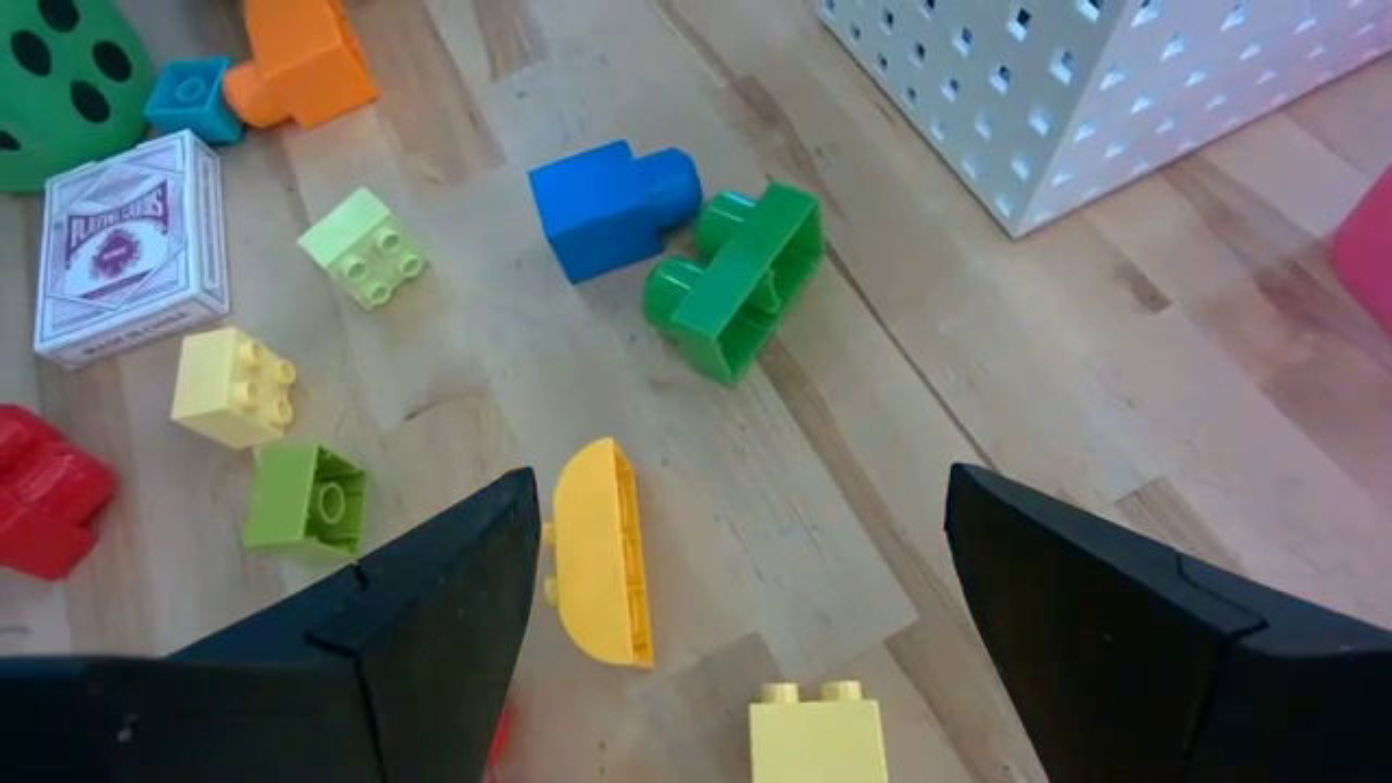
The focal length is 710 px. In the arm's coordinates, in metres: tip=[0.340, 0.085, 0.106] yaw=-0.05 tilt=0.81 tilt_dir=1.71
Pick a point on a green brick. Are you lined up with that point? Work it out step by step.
Green brick: at (359, 246)
Where the gripper would land if lowered straight down: (805, 613)
Gap right in the image ≈ -0.150 m
Gap up in the image ≈ 0.126 m
Image right, in the arm's axes = (cos(yaw), sin(yaw)) = (cos(-0.05), sin(-0.05)) = (0.999, -0.050)
Image up, in the arm's axes = (-sin(yaw), cos(yaw)) = (0.050, 0.999)
Move = gap right * image right + gap up * image up = -0.150 * (0.999, -0.050) + 0.126 * (0.050, 0.999) = (-0.144, 0.133) m
Goal = tip + move = (0.340, 0.085) + (-0.144, 0.133) = (0.196, 0.218) m
Length of the move = sqrt((-0.144)^2 + 0.133^2) = 0.196 m
Lined up (within 0.02 m)? 0.196 >= 0.02, so no
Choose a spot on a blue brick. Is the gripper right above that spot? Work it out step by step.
Blue brick: at (616, 199)
Where the gripper would land if lowered straight down: (805, 613)
Gap right in the image ≈ -0.055 m
Gap up in the image ≈ 0.135 m
Image right, in the arm's axes = (cos(yaw), sin(yaw)) = (cos(-0.05), sin(-0.05)) = (0.999, -0.050)
Image up, in the arm's axes = (-sin(yaw), cos(yaw)) = (0.050, 0.999)
Move = gap right * image right + gap up * image up = -0.055 * (0.999, -0.050) + 0.135 * (0.050, 0.999) = (-0.048, 0.138) m
Goal = tip + move = (0.340, 0.085) + (-0.048, 0.138) = (0.292, 0.223) m
Length of the move = sqrt((-0.048)^2 + 0.138^2) = 0.146 m
Lined up (within 0.02 m)? 0.146 >= 0.02, so no
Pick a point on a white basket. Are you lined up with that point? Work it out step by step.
White basket: at (1060, 94)
Where the gripper would land if lowered straight down: (805, 613)
Gap right in the image ≈ 0.083 m
Gap up in the image ≈ 0.132 m
Image right, in the arm's axes = (cos(yaw), sin(yaw)) = (cos(-0.05), sin(-0.05)) = (0.999, -0.050)
Image up, in the arm's axes = (-sin(yaw), cos(yaw)) = (0.050, 0.999)
Move = gap right * image right + gap up * image up = 0.083 * (0.999, -0.050) + 0.132 * (0.050, 0.999) = (0.090, 0.128) m
Goal = tip + move = (0.340, 0.085) + (0.090, 0.128) = (0.430, 0.213) m
Length of the move = sqrt(0.090^2 + 0.128^2) = 0.156 m
Lined up (within 0.02 m)? 0.156 >= 0.02, so no
